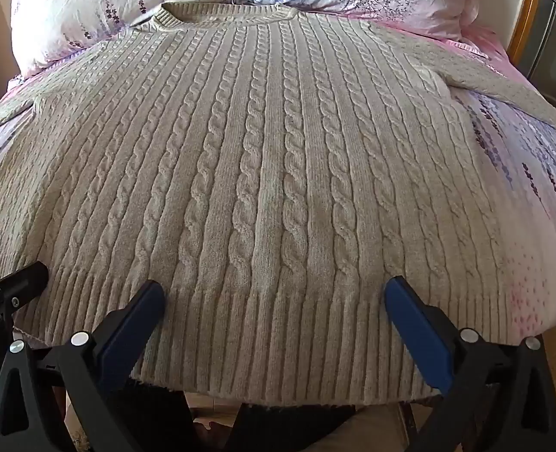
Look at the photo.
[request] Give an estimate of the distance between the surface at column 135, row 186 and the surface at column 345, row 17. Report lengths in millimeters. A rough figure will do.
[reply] 370
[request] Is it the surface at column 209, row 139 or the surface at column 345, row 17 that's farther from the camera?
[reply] surface at column 345, row 17
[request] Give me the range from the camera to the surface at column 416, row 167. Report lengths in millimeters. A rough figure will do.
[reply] 141
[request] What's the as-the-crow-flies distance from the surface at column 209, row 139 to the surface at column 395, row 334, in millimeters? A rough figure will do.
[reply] 143
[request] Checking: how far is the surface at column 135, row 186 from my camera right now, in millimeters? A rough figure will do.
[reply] 134
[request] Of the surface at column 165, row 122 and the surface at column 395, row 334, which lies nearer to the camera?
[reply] surface at column 395, row 334
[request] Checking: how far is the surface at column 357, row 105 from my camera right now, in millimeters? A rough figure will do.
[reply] 171
